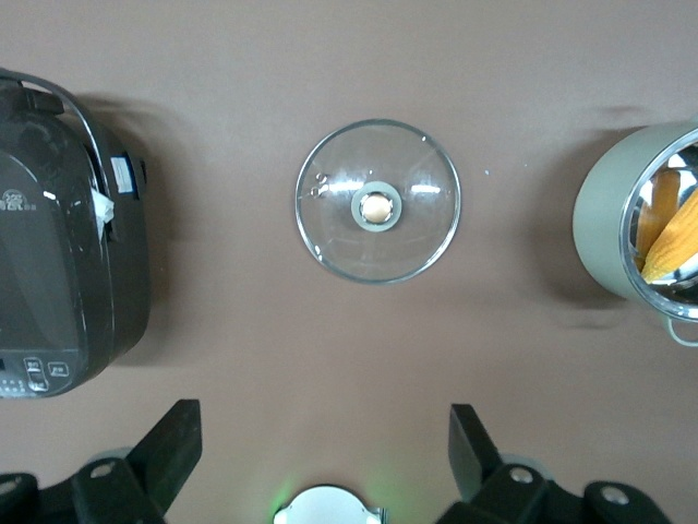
Operator: How wide is the lid seen at (378, 188) from the gripper's point of view?
Robot: 24.0cm
Operator: From the lid seen at (378, 188), how far is the corn seen at (656, 215)?
Robot: 38.1cm
